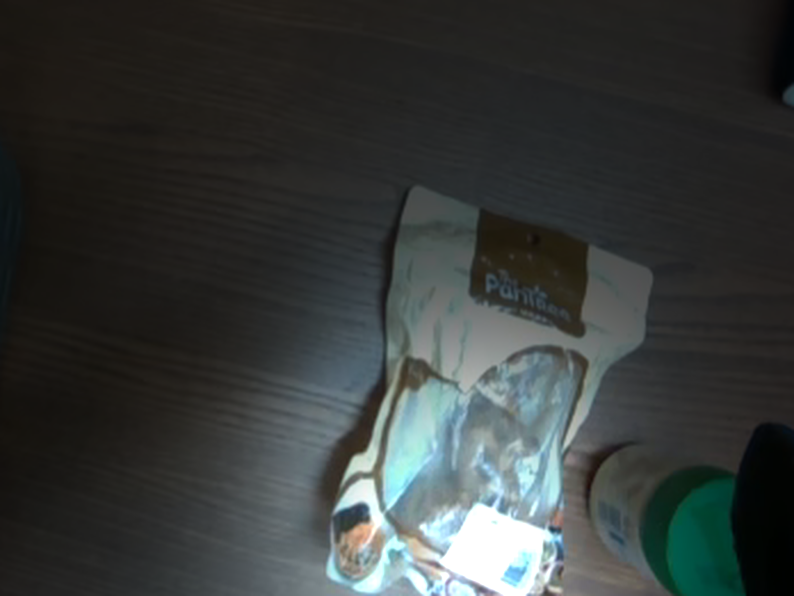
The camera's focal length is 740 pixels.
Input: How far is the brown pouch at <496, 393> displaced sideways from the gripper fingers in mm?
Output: Right by 112 mm.
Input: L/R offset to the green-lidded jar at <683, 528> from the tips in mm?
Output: Right by 181 mm.
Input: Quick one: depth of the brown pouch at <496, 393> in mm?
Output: 411 mm.
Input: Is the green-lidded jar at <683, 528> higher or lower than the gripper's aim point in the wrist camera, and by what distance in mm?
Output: Down by 212 mm.
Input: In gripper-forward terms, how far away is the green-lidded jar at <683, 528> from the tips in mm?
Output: 171 mm.
